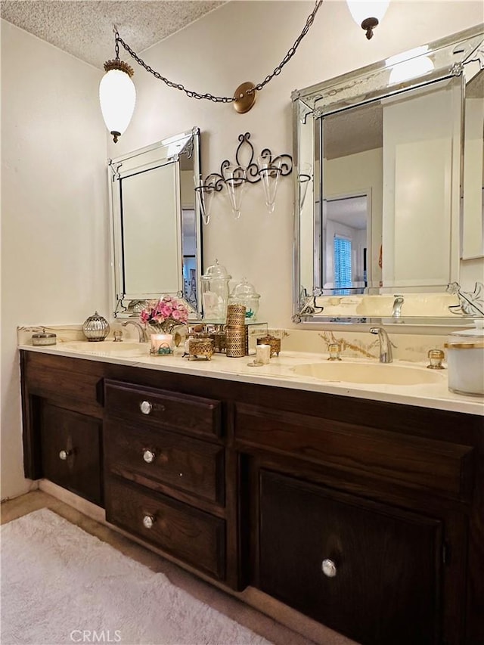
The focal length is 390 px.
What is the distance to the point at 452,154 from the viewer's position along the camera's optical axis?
49.6 inches

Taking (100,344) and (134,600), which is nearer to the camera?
(134,600)

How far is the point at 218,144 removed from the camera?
1858 millimetres

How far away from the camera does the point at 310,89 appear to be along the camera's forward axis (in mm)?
1545

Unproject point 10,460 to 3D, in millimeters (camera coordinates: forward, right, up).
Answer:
(2004, -1188, -708)

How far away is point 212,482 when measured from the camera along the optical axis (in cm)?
120

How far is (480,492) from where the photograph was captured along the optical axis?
79 centimetres

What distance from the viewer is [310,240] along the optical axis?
1575 mm

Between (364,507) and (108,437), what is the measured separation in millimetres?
997

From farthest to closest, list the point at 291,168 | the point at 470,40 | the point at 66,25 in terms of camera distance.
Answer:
the point at 66,25
the point at 291,168
the point at 470,40

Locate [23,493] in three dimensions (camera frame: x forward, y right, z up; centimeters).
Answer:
(204, -114, -89)

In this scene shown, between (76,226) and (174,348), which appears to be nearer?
(174,348)

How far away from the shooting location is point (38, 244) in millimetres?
2094

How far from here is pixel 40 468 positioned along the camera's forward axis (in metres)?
2.01

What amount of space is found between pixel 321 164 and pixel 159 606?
5.46 ft

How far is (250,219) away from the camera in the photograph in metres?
1.76

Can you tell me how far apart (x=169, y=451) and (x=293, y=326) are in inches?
27.8

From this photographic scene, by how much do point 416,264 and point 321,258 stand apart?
36cm

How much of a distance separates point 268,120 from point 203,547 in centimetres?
167

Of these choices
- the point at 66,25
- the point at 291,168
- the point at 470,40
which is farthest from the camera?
the point at 66,25

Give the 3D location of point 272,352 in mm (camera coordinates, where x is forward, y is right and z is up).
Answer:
(1505, 118, -117)

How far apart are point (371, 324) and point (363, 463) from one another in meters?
0.65

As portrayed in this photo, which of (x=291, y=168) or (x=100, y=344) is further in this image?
(x=100, y=344)
